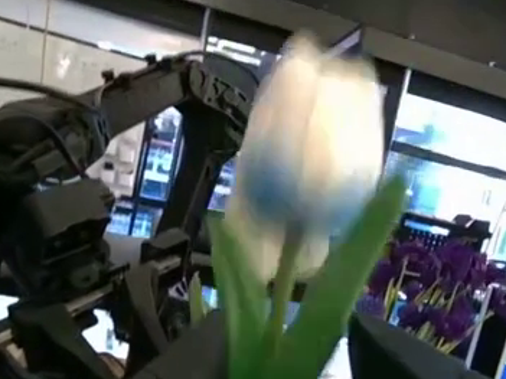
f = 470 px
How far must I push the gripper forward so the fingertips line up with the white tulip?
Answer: 2.1 cm.
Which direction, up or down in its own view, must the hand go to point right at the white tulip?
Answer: Up.
